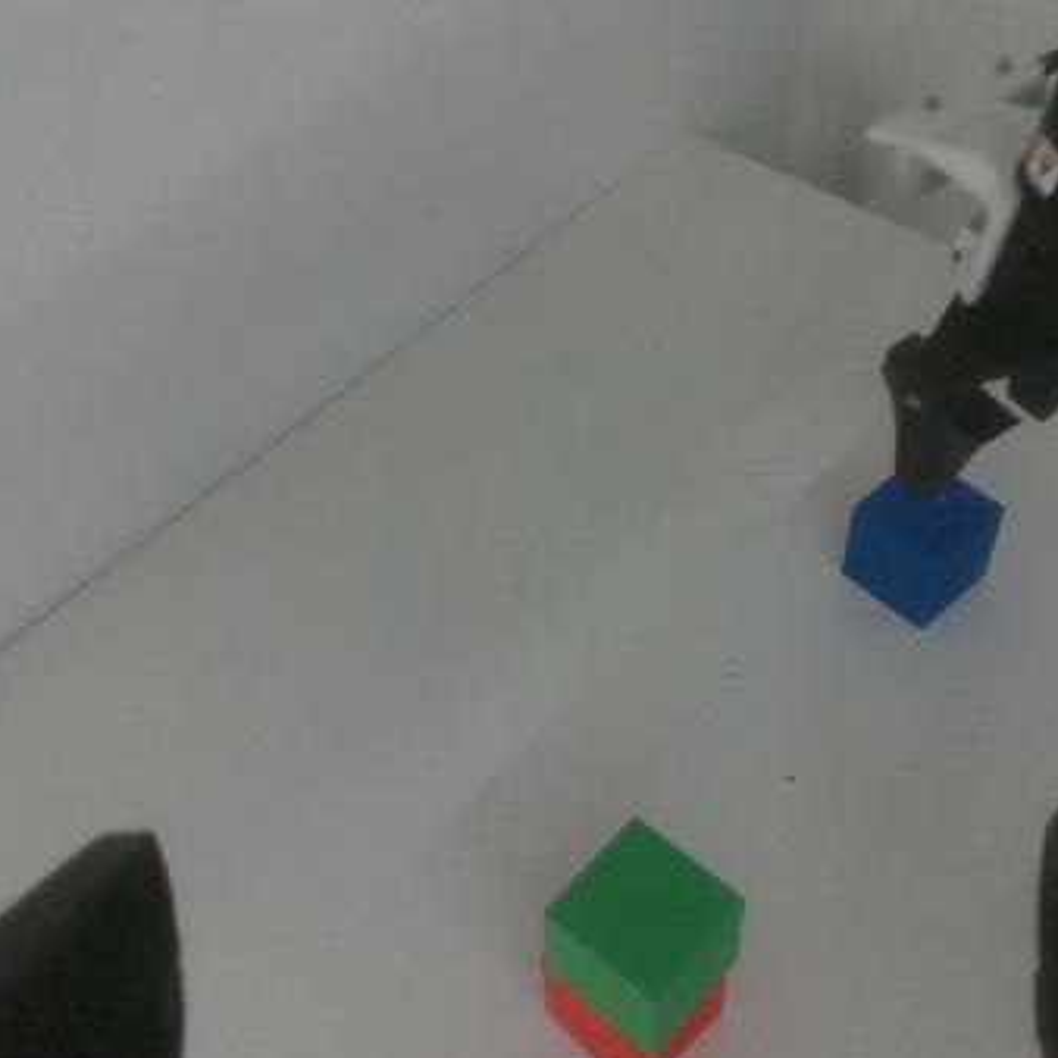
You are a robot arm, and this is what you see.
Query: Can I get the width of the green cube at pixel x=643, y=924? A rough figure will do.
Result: 6 cm
